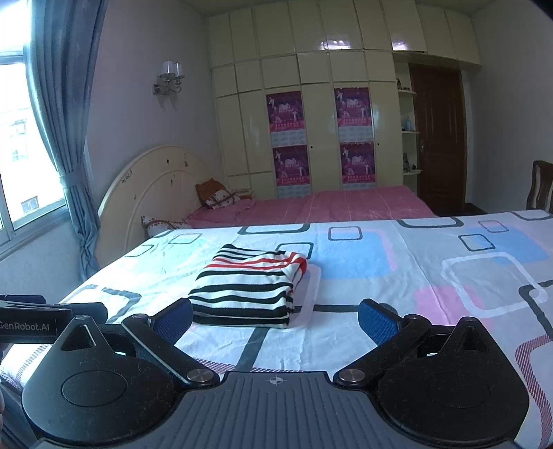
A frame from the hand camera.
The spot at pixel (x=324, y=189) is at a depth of 2.84 metres.
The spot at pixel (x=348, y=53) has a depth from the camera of 2.17 metres.
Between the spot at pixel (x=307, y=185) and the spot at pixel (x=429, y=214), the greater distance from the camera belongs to the spot at pixel (x=307, y=185).
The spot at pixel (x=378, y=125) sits 2.47 metres from the camera.
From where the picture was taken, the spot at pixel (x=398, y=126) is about 2.44 metres away.
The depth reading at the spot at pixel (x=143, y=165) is 1.47 metres.
